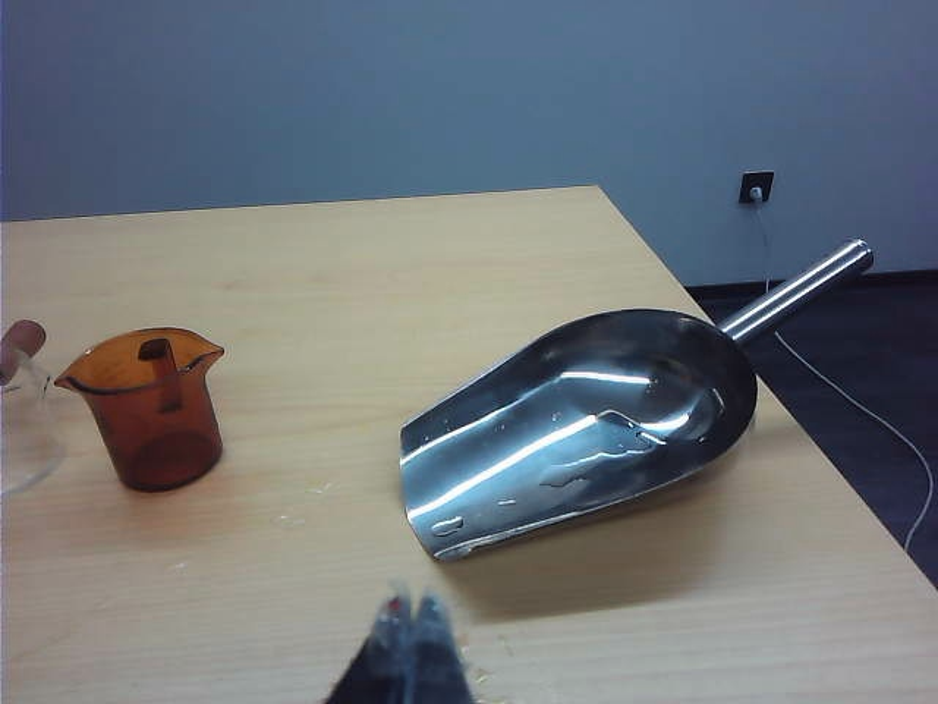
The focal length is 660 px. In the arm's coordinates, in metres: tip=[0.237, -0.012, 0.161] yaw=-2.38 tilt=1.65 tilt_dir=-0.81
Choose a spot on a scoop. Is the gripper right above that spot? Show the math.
Scoop: at (586, 426)
Going straight down, the gripper lands: below the image
Gap right in the image: about 0.055 m
Gap up in the image: about 0.205 m
Image right, in the arm's axes = (cos(yaw), sin(yaw)) = (cos(-2.38), sin(-2.38)) = (-0.724, -0.690)
Image up, in the arm's axes = (-sin(yaw), cos(yaw)) = (0.690, -0.724)
Move = gap right * image right + gap up * image up = 0.055 * (-0.724, -0.690) + 0.205 * (0.690, -0.724) = (0.102, -0.186) m
New position = tip + move = (0.237, -0.012) + (0.102, -0.186) = (0.339, -0.198) m
Distance to move = sqrt(0.102^2 + (-0.186)^2) = 0.212 m
Lined up (within 0.02 m)? 0.212 >= 0.02, so no
